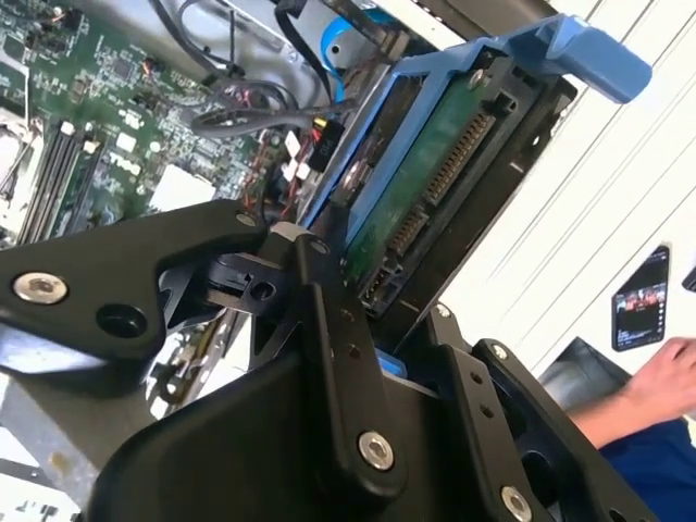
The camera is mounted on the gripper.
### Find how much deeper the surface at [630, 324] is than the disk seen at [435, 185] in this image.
roughly 49.7 centimetres

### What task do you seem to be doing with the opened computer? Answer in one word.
Disassembly

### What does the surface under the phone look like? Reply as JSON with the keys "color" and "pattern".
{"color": "white", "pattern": "parallel lines"}

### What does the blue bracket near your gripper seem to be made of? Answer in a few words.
Blue plastic

